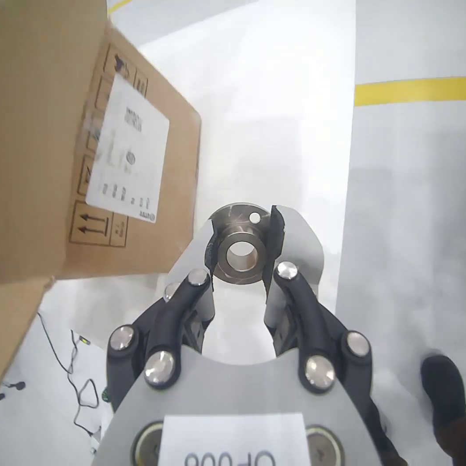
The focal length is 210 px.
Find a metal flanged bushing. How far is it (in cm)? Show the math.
Location: (241, 223)
Edge pixels: (239, 203), (239, 283)
Apparent size = 283 − 203 = 80 px
True size ≈ 4.8 cm
Distance from the camera = focal length × true size / apparent size = 210 × 4.8 / 80 = 12.6 cm
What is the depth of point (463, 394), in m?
0.551
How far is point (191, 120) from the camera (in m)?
0.291
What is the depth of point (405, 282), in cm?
67.2
